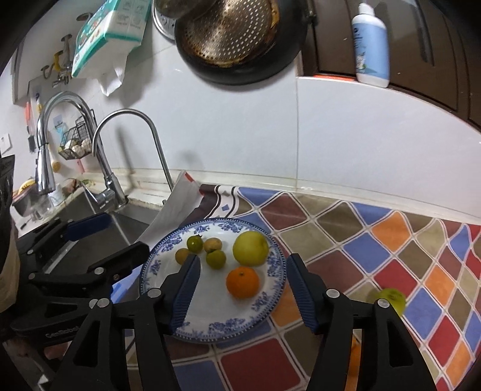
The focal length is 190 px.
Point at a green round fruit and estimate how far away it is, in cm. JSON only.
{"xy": [194, 242], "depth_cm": 28.3}
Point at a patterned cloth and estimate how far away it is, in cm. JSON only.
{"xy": [363, 249], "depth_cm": 25.5}
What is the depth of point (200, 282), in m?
0.245
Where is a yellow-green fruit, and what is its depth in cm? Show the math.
Position in the image: (251, 247)
Endpoints: (232, 248), (268, 248)
Size in the image = 268 - 232 = 36 px
Actual size ≈ 5.0 cm
Distance = focal length · actual size / size in the image = 190 · 5.0 / 36 = 26.4 cm
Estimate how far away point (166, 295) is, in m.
0.074
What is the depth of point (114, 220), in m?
0.431
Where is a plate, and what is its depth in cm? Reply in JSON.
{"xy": [216, 316], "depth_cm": 19.7}
